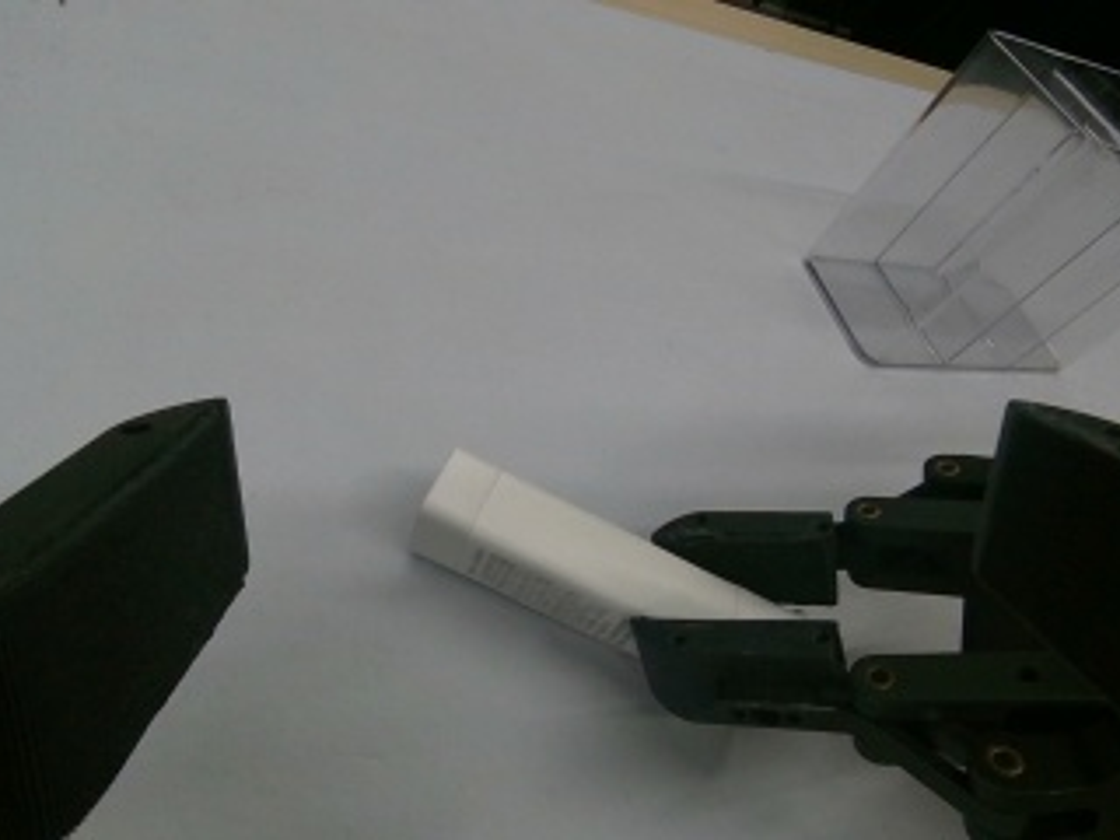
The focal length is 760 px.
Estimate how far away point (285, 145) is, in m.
0.240
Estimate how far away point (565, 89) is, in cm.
32.3
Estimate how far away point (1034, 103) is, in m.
0.232
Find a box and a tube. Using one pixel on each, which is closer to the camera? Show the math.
Box: at (1013, 229), depth ≈ 25.1 cm
Tube: at (554, 565), depth ≈ 16.6 cm
Depths: 16.6 < 25.1
Closer: tube
